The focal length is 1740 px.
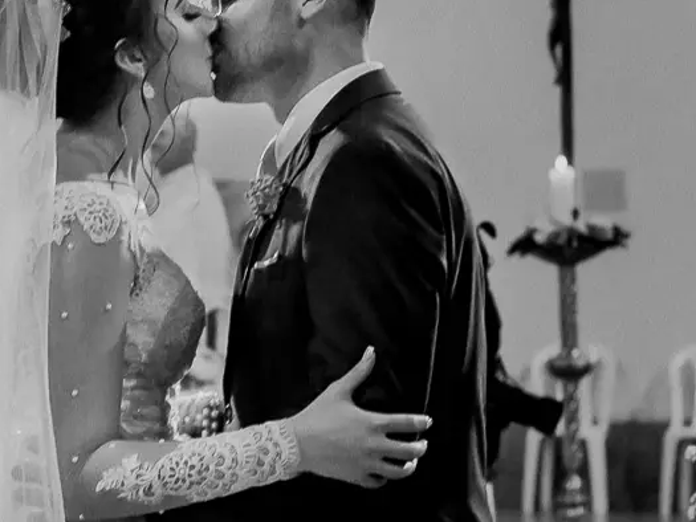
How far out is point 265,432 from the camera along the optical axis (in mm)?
2274

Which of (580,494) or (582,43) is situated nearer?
(580,494)

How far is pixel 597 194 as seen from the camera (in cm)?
984

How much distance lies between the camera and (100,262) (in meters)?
2.42

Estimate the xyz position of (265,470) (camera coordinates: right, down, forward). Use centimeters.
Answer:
(-11, 27, 226)

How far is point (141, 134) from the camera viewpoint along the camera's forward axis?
2.57 m

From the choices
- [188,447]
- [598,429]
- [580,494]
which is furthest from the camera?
[598,429]

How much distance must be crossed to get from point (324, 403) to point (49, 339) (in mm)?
471

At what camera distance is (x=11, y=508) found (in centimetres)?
250

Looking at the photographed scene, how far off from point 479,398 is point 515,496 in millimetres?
7285

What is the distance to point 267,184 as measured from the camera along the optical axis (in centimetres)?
238

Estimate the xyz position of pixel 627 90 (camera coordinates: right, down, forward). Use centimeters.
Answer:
(154, -94, 987)

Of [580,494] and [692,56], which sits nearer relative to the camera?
[580,494]

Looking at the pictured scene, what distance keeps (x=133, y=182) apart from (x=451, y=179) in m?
0.50

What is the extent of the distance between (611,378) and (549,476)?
0.75 m

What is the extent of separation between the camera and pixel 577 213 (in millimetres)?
6192

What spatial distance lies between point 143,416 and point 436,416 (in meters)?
0.44

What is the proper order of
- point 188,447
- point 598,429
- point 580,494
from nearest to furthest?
1. point 188,447
2. point 580,494
3. point 598,429

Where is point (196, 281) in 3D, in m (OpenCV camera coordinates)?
(-0.48, 0.06, 5.49)

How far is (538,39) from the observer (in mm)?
9972

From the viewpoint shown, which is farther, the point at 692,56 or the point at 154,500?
the point at 692,56

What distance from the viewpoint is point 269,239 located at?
2348mm

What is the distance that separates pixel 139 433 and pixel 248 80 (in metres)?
0.53
